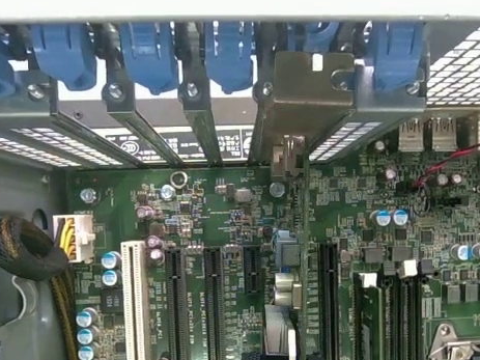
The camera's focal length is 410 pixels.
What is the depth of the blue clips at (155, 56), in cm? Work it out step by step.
True size ≈ 1.2 cm
Edges: (124, 62), (173, 53)
Apparent size = √((173 - 124)² + (62 - 53)²) = 50 px
Distance from the camera = focal length · true size / apparent size = 410 · 1.2 / 50 = 9.8 cm
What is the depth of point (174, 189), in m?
0.219
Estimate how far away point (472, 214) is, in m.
0.229
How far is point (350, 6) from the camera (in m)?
0.071
